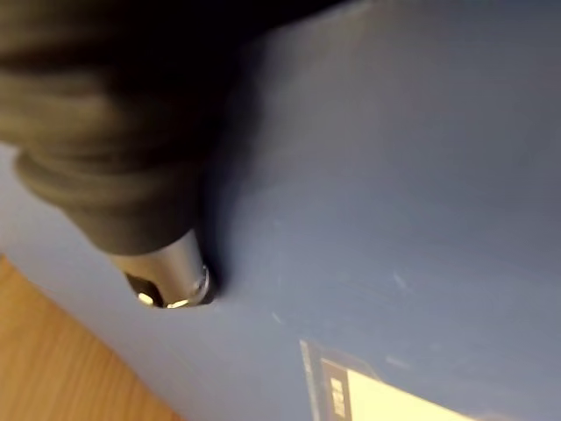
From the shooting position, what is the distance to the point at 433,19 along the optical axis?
0.043m

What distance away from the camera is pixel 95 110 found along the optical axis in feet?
0.159

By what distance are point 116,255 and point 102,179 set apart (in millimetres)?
28

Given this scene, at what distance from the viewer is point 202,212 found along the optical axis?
106 mm

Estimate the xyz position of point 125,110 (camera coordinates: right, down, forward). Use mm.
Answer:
(-27, -20, 50)

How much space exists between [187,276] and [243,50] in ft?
0.224

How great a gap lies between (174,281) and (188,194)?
1.32 inches

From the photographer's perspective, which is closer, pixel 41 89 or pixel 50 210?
pixel 41 89

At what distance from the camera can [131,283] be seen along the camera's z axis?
89mm

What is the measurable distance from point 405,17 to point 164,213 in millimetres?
65

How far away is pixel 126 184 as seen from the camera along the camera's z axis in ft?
0.202

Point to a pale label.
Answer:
[394, 399]

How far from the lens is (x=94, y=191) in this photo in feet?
0.208

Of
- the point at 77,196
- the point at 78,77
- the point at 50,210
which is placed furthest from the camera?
the point at 50,210

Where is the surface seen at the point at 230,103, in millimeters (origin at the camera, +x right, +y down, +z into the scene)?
(-10, -28, 65)

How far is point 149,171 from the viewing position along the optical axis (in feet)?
0.200

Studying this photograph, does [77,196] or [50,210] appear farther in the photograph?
[50,210]

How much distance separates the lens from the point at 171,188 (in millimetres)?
67
